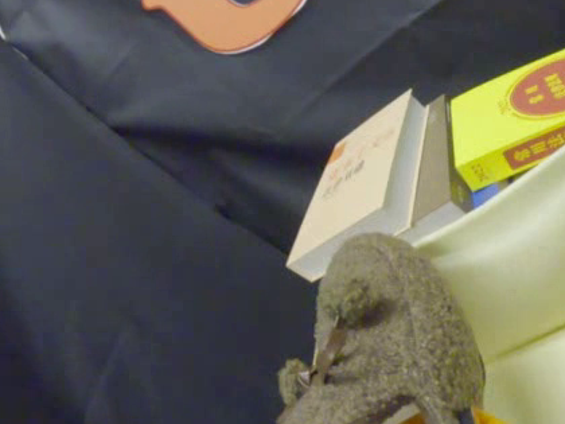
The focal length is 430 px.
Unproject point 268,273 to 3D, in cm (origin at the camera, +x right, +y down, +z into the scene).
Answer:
(-3.8, 16.4, 102.5)

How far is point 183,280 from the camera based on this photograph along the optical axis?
921 millimetres

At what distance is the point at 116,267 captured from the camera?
0.86 metres

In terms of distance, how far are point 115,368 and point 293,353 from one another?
42.6 centimetres

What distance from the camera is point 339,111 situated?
0.83 m

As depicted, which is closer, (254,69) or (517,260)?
(517,260)

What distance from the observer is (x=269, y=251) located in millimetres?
1056

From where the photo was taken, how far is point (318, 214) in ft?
1.88

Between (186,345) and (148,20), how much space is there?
0.76 m

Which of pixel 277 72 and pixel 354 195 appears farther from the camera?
pixel 277 72

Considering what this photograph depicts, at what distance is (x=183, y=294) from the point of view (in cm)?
90.9

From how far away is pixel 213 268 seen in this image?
0.96 metres

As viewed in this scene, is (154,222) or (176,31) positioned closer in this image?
(176,31)

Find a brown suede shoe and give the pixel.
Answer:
[385, 342]

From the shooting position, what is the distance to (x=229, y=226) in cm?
102.6

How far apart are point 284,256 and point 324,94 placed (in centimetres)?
45.8

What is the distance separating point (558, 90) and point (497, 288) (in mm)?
320

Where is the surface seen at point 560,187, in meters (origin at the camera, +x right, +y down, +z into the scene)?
(0.136, -0.015, 0.183)
